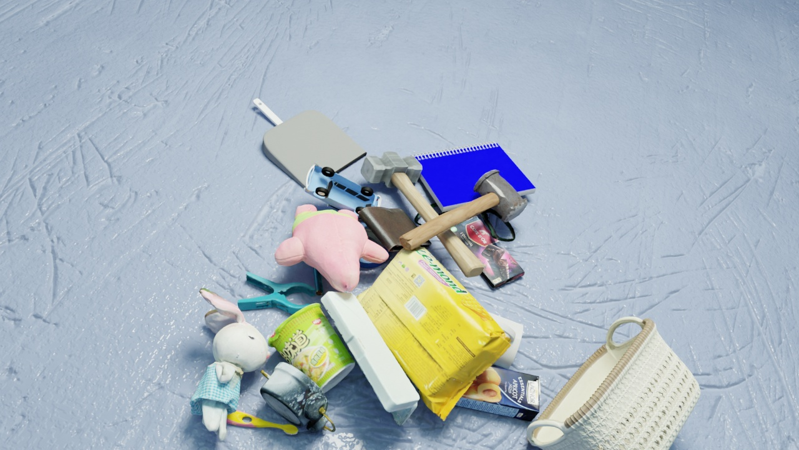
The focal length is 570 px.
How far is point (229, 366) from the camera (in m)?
0.757
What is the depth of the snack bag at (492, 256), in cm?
107.3
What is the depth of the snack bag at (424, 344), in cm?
87.2
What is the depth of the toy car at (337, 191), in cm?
105.4
